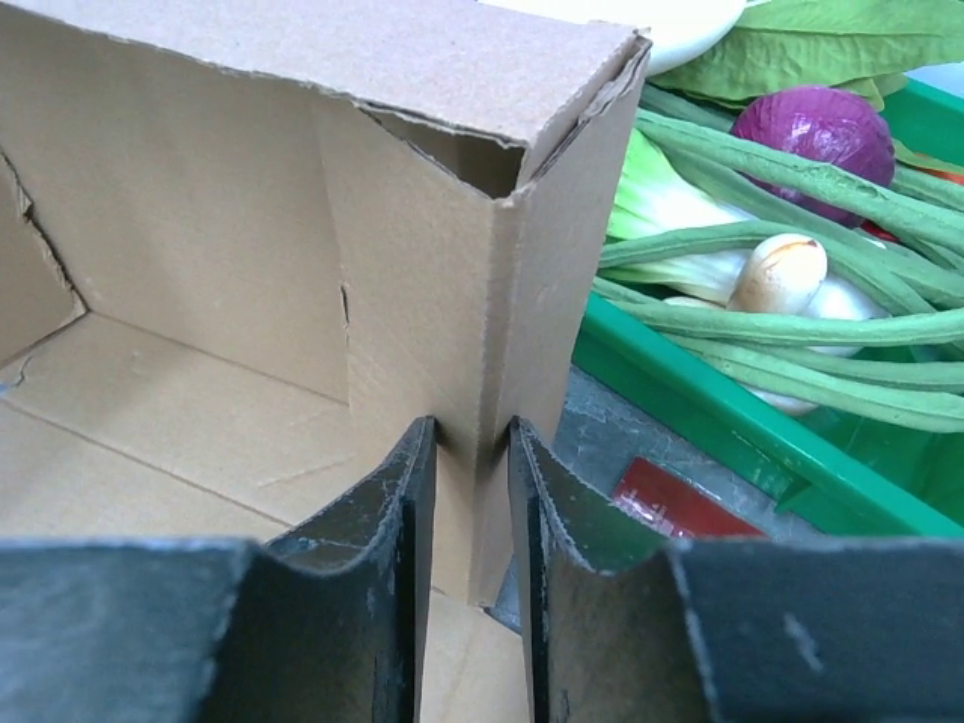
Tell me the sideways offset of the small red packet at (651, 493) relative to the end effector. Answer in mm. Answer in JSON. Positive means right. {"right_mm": 79}
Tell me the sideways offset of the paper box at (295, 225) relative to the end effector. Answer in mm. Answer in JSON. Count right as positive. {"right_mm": -58}
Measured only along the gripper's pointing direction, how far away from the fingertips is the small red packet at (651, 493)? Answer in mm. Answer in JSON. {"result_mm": 38}
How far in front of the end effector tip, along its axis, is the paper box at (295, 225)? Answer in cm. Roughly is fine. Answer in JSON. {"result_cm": 8}
